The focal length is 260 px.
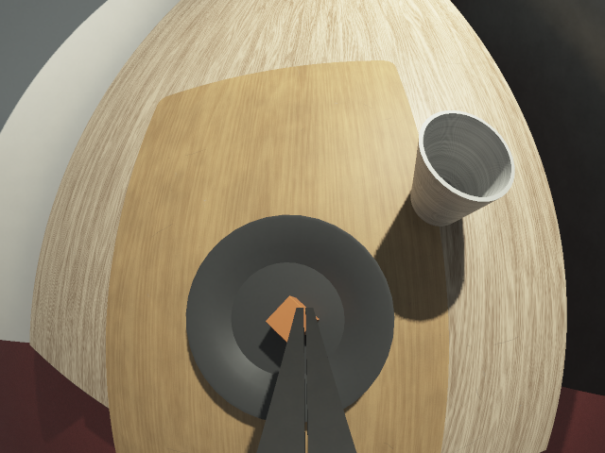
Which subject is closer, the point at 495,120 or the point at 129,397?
the point at 129,397

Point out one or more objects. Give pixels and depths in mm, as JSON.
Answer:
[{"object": "cup", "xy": [460, 166], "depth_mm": 191}, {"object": "block", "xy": [285, 317], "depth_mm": 174}, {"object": "plate", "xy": [263, 284], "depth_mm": 211}]

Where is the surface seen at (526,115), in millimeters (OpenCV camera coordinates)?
(559, -278, 437)

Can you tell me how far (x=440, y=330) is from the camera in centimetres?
17.8

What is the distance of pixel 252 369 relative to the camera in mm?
187

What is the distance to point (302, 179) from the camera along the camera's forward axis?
241 mm

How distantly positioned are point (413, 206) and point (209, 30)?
505 mm

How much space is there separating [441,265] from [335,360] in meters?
0.116

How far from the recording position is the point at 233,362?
0.188m

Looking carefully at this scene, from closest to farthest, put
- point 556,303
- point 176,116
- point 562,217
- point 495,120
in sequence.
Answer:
1. point 556,303
2. point 495,120
3. point 176,116
4. point 562,217

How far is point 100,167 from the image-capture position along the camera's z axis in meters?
0.313

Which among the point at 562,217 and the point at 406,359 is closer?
the point at 406,359

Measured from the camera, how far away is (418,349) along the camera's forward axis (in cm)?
17.7

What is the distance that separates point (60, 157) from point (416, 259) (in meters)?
0.635

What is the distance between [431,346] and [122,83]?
662 mm

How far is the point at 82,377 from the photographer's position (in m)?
0.209

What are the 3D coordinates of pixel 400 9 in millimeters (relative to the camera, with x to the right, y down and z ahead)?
(177, -392, 331)

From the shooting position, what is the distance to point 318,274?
20.7 centimetres
